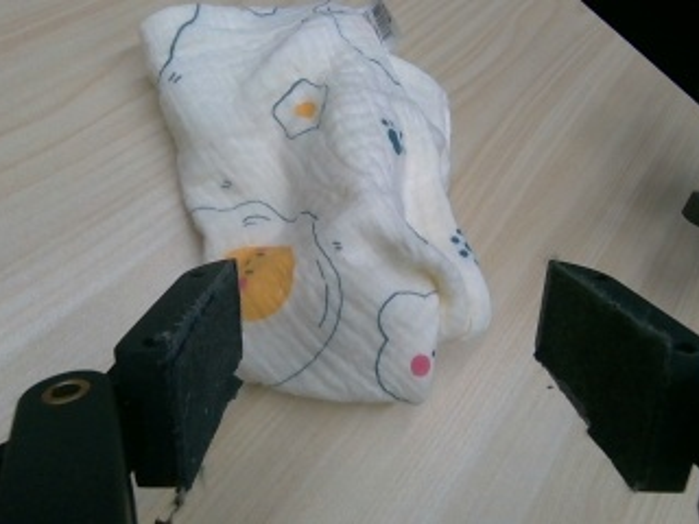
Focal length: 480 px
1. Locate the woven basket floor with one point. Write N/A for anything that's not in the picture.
N/A
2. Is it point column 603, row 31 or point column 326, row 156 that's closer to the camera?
point column 326, row 156
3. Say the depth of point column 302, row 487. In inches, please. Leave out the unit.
6.8
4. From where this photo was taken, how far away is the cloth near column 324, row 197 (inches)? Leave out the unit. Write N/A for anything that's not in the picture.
6.9
